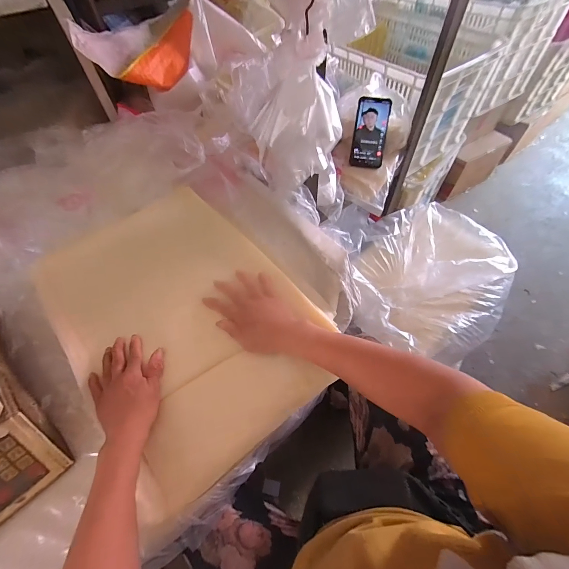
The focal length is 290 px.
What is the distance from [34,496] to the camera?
370mm

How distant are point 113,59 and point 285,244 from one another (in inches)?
23.50

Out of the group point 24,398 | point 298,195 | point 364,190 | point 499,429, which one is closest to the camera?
point 499,429

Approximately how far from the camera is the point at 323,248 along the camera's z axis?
514 millimetres

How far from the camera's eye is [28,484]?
0.366 meters

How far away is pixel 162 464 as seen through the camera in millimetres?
369

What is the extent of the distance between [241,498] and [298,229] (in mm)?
762

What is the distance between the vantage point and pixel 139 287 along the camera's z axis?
0.504 m

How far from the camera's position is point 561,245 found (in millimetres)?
1273

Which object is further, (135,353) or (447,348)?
(447,348)

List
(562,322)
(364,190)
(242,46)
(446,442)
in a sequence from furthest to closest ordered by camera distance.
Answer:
(562,322) > (242,46) > (364,190) > (446,442)

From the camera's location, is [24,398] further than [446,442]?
Yes

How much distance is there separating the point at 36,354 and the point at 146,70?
2.088 ft

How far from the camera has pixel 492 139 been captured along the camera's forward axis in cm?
130.9

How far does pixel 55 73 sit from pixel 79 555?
132.6 centimetres

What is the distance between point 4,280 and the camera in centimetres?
53.3

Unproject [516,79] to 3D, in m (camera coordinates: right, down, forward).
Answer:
(0.934, -0.824, 1.176)

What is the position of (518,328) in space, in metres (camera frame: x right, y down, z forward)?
(0.865, 0.161, 1.079)

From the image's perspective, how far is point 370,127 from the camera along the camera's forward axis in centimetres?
68.6

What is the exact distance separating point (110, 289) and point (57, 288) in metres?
0.076

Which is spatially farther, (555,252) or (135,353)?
(555,252)

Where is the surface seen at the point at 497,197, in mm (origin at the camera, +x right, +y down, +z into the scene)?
(1004, -409, 1377)

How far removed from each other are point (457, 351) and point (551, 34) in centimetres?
128.9
